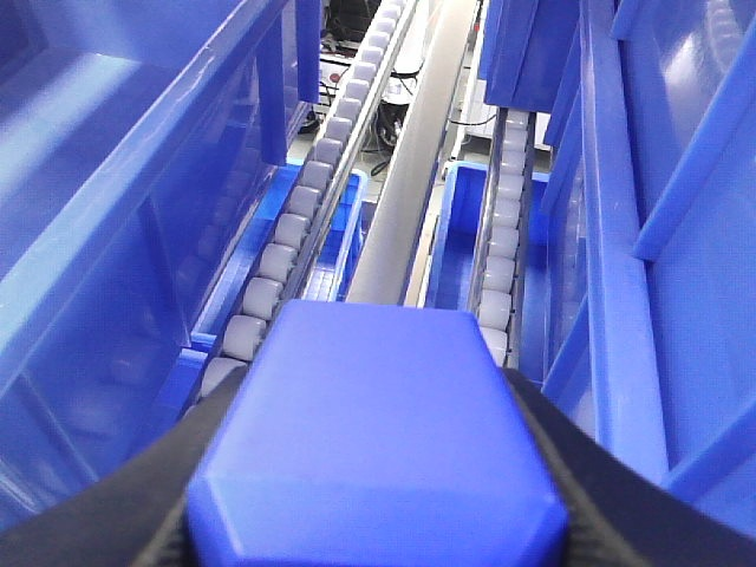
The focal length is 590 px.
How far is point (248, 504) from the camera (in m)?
0.066
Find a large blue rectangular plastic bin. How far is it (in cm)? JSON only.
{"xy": [130, 245], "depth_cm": 27.6}
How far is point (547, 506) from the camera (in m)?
0.069
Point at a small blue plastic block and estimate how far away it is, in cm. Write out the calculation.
Position in the image: (373, 443)
Opposite edges: (217, 434), (528, 434)
Span in pixels = 528 - 217 = 311 px
True span: about 4.3 cm
Distance from the camera = focal length * true span / span in pixels = 590 * 4.3 / 311 = 8.2 cm
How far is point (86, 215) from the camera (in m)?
0.228
